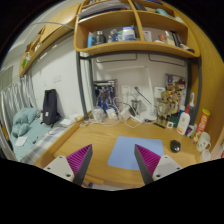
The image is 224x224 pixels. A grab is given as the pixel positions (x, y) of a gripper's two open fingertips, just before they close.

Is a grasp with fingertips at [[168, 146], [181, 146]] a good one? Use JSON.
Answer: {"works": true}

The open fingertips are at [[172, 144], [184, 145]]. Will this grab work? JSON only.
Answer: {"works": false, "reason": "finger_hits_object"}

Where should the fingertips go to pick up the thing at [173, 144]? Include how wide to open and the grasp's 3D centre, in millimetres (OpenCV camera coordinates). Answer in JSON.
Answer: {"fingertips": [[168, 146], [181, 147]], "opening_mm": 89, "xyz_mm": [345, 194, 354]}

